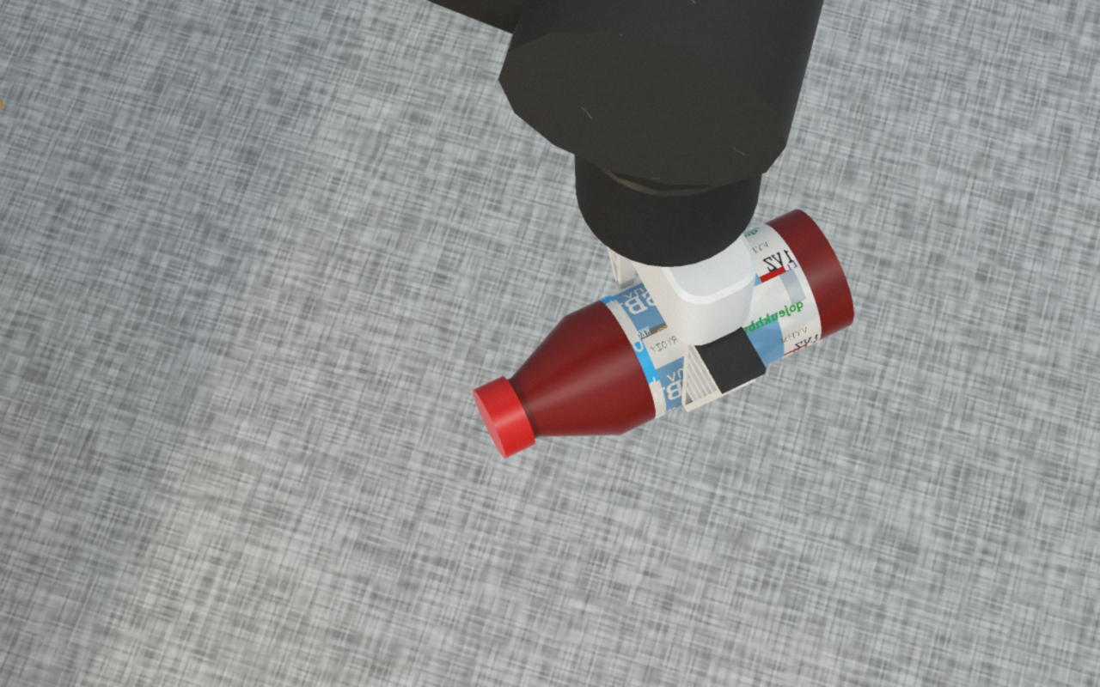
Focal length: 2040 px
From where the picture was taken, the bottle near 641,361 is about 78 centimetres away.
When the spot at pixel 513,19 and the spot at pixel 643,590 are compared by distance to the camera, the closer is the spot at pixel 513,19.
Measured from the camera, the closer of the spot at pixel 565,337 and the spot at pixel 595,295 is the spot at pixel 565,337.
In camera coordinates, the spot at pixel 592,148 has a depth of 58 centimetres.
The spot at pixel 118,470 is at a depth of 165 centimetres.
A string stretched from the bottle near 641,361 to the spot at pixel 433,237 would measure 95 centimetres.
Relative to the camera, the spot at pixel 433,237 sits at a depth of 173 centimetres.
